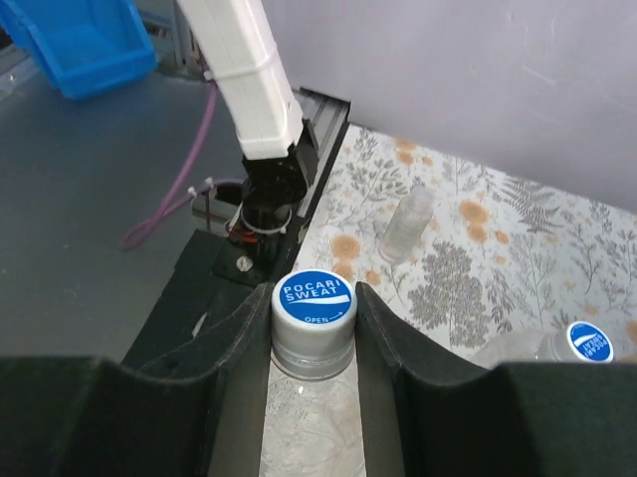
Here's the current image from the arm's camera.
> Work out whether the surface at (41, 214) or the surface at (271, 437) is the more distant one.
the surface at (41, 214)
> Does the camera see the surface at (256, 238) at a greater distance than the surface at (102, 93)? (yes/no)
no
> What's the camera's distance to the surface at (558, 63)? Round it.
22 inches
